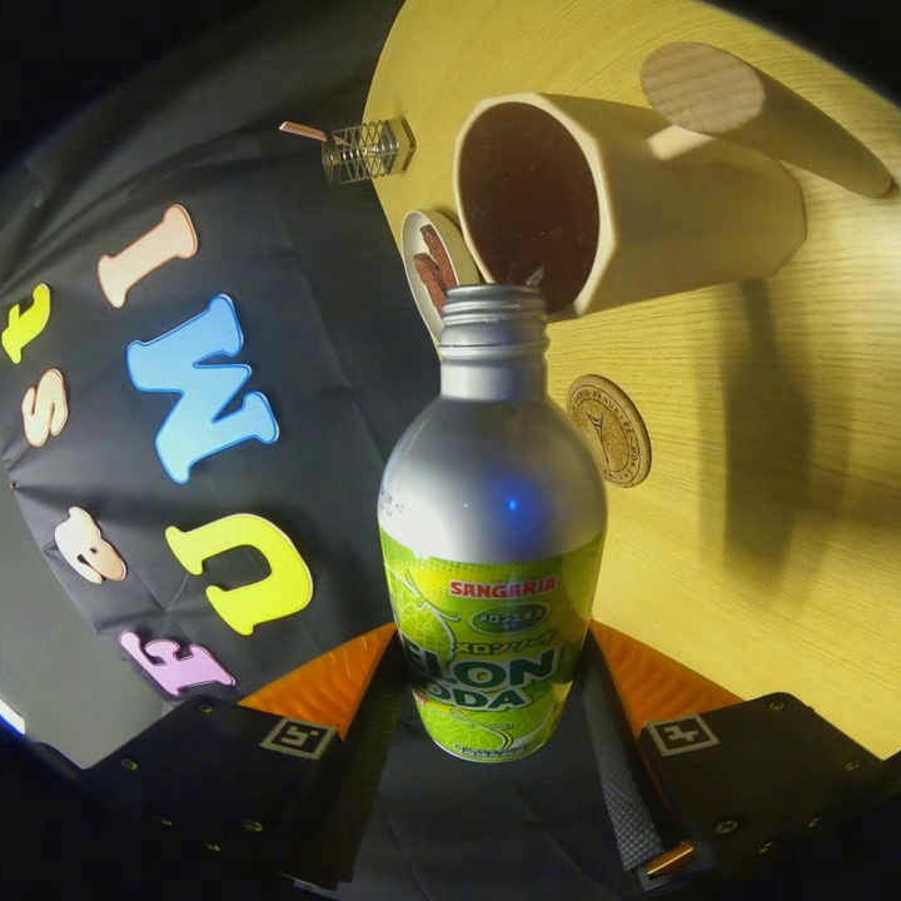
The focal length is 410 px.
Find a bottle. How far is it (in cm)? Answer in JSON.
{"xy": [492, 526], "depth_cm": 8.5}
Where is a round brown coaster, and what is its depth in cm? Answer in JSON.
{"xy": [608, 429], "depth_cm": 31.7}
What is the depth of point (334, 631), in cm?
78.7
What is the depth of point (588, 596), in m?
0.107
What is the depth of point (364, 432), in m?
0.730
